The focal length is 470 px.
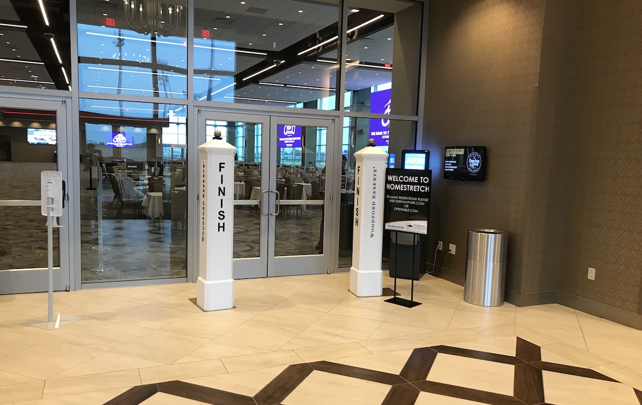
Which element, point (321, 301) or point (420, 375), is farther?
point (321, 301)

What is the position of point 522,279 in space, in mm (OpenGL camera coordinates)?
(2167, -832, -5023)

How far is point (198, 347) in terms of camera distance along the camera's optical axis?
368 centimetres

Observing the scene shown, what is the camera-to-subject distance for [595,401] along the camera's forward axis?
306 cm

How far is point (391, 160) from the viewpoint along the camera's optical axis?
21.9 ft

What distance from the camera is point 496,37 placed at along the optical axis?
5348 millimetres

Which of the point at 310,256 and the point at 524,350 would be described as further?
the point at 310,256

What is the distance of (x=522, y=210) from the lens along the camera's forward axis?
500 cm

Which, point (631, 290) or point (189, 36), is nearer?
point (631, 290)

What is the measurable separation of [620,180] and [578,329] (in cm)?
150

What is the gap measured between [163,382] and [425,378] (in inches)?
70.9

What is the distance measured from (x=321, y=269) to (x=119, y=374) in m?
3.41

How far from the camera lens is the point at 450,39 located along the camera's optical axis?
607 cm

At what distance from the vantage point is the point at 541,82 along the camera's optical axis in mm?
4871

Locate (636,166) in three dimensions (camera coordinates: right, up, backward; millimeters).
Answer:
(2977, 335, -4398)

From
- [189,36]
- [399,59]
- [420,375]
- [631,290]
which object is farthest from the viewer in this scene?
[399,59]

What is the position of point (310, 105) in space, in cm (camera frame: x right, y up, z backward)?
(-14, 126, -604)

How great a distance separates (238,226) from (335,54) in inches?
101

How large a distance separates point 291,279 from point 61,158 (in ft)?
9.73

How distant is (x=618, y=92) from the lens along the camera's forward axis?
4562 mm

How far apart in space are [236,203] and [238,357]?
2.60m

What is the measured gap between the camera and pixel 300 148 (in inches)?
238

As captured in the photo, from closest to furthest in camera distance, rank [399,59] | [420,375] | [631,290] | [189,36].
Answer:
[420,375] < [631,290] < [189,36] < [399,59]
